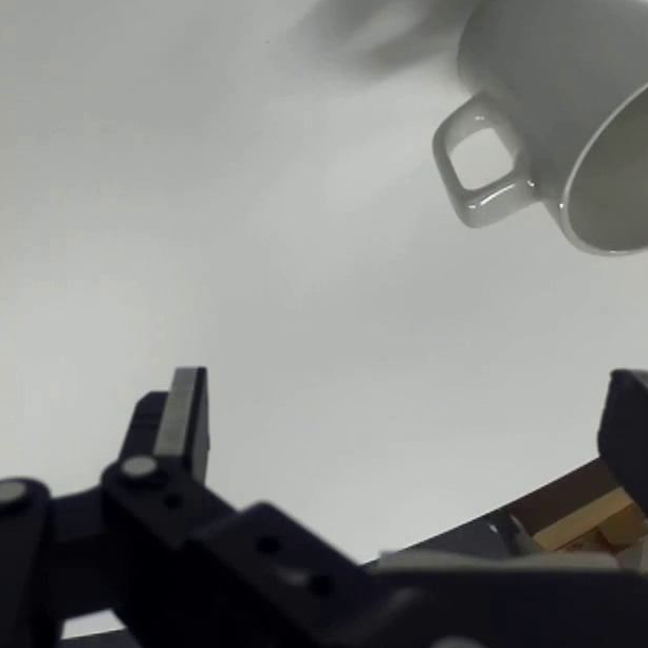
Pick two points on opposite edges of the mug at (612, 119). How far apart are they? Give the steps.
Physical size ~ 9.2 cm
Edges: (578, 246), (645, 1)
Size in the image = sqrt((645 - 578)**2 + (246 - 1)**2) = 254 px
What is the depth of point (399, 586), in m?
0.082
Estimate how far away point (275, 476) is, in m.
0.529
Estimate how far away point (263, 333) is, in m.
0.422
